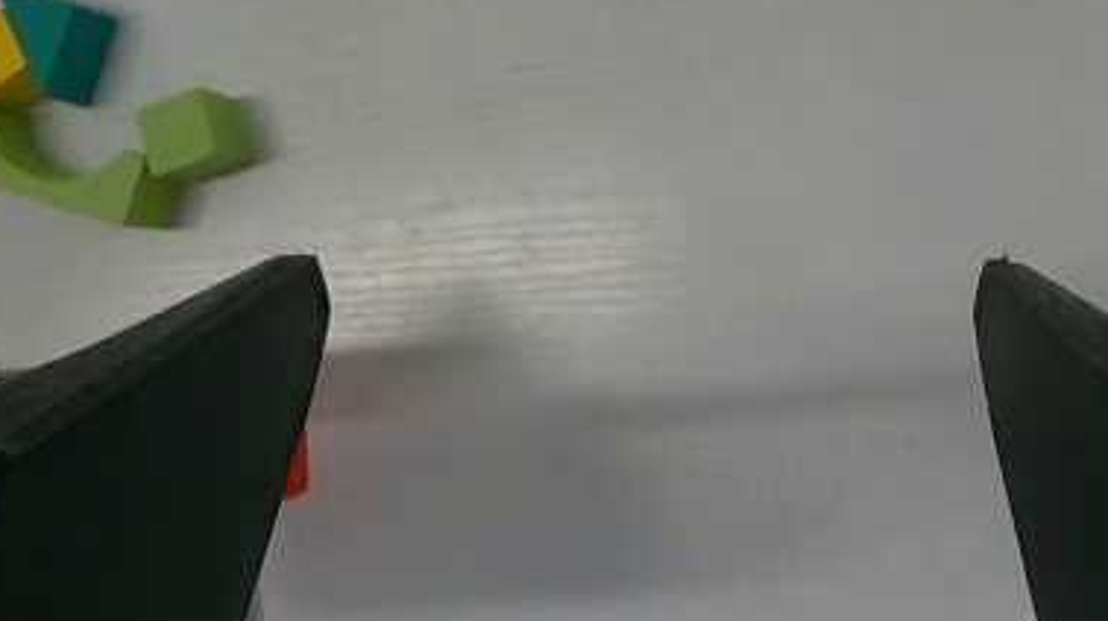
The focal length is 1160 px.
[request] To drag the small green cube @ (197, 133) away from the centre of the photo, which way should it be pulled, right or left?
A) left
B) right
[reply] A) left
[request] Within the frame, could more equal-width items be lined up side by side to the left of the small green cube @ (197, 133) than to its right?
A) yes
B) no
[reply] B) no
